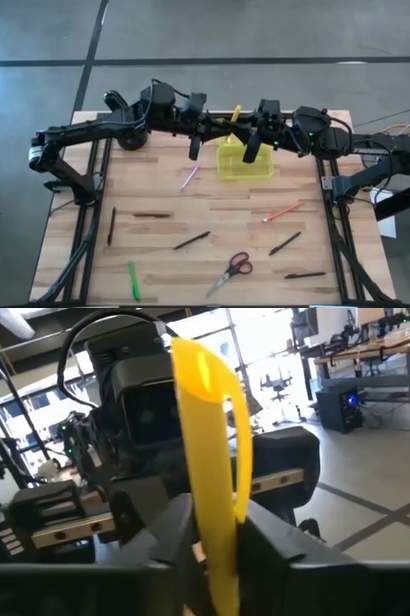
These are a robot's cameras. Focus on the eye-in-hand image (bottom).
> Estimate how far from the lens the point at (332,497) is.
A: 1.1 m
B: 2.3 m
B
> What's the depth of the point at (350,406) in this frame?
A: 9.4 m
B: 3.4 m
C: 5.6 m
B
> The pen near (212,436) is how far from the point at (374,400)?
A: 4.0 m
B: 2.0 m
A
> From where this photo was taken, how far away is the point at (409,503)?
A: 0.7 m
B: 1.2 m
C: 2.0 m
C
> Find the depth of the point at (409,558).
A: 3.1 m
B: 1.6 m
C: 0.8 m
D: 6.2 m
B
